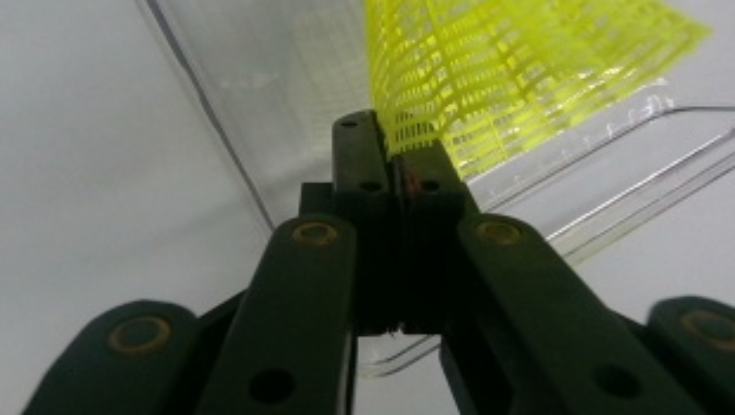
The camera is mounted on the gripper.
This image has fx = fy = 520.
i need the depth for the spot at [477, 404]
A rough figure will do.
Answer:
8 centimeters
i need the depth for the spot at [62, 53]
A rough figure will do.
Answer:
14 centimeters
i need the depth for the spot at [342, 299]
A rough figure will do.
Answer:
7 centimeters
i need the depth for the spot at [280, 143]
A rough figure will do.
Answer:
16 centimeters
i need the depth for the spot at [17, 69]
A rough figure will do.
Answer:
14 centimeters
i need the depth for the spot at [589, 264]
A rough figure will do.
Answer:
20 centimeters
